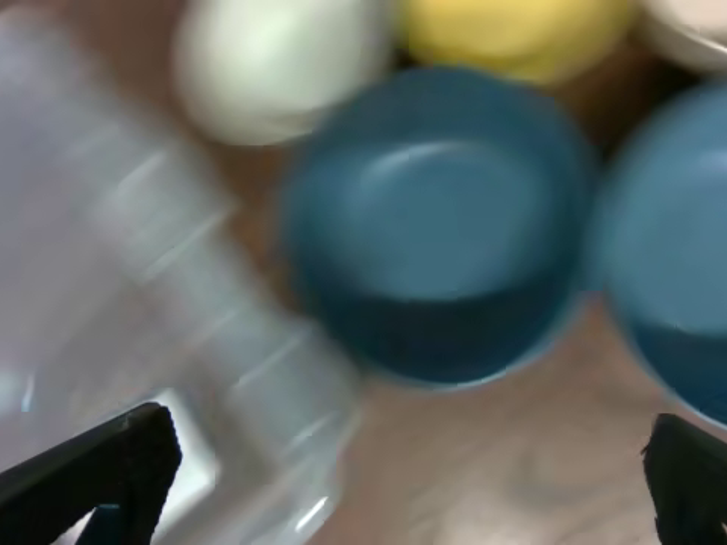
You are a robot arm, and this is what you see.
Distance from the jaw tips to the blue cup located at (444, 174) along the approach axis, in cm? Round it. 23
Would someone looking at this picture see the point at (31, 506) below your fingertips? yes
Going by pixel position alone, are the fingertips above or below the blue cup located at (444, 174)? below
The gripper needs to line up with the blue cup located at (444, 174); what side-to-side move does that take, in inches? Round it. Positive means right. +1
